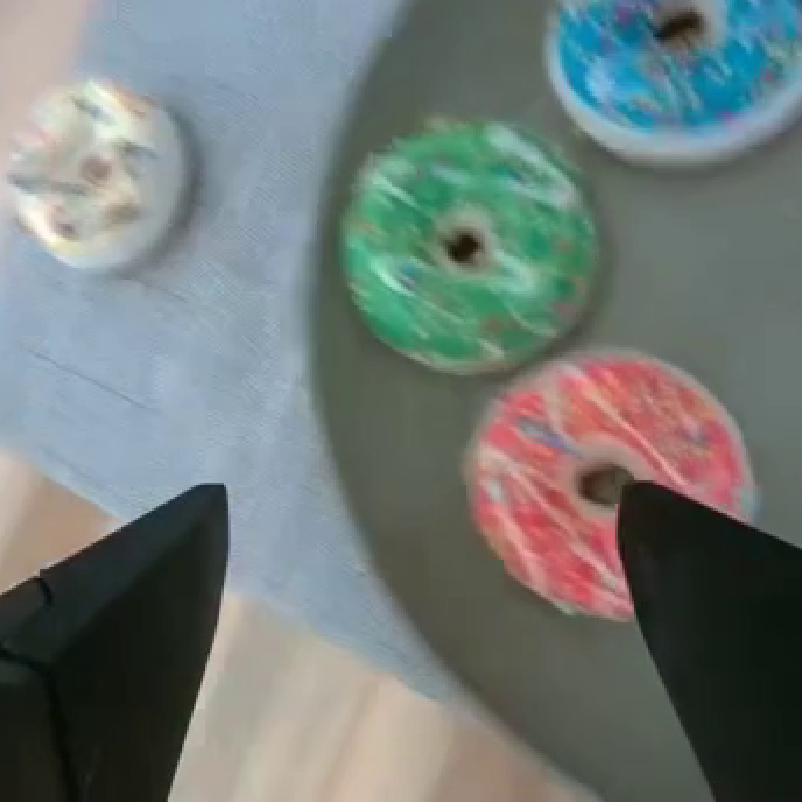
gripper opening for the green donut at (472, 245) = 46 millimeters.
the green donut at (472, 245) → the red donut at (604, 420) length = 41 millimeters.
depth reading for the red donut at (604, 420) = 137 millimeters.
